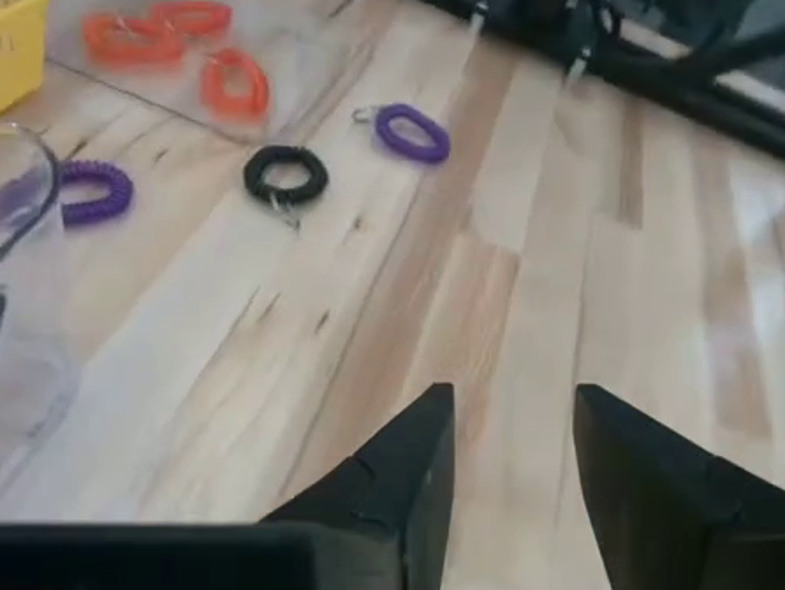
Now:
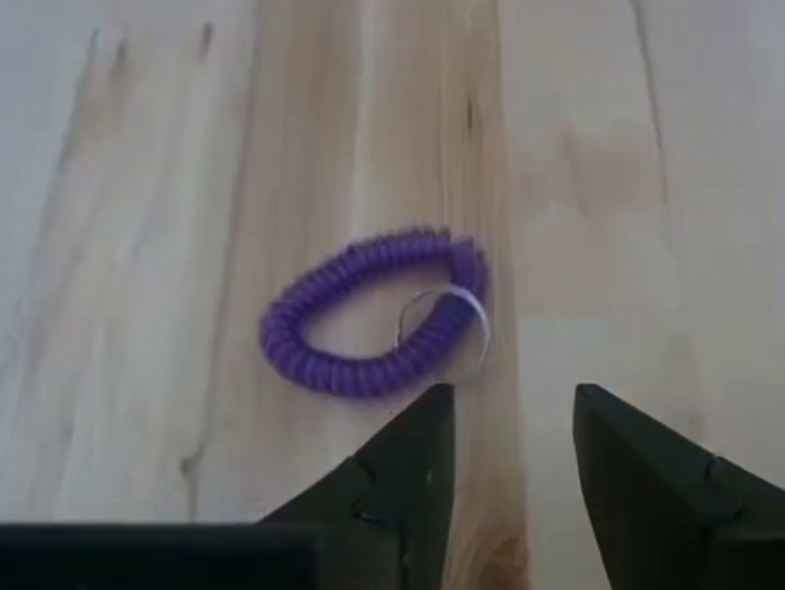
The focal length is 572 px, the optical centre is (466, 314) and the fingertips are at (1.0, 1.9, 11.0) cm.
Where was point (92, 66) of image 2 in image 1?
[247, 311]
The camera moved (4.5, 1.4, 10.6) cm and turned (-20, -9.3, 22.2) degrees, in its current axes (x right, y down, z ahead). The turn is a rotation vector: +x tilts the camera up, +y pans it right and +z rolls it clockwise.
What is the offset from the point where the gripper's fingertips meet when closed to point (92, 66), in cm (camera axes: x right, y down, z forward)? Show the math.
Match in image 1: (247, 311)
Lens distortion: small
With the camera's turn undone = (247, 311) rotated by (20, 9.3, -22.2) degrees = (317, 180)
Shift in x = 317 − 92 = 225 px
Pixels from centre = 317 − 466 = -149 px
Depth = (focal length × move right − pixels from centre × move ahead) / shift = (572 × 4.5 − (-149) × 10.6) / 225 = (2574 − (-1579.4)) / 225 = 4153.4 / 225 = 18.5 cm
Right of the camera ≈ -12.3 cm
Down from the camera ≈ -8.1 cm
From the fingertips = (right, down, depth) − fingertips = (-12.3, -8.1, 18.5) − (1.0, 1.9, 11.0) = (-13.3, -10.0, 7.5) cm
Is that point where the fingertips would close? no
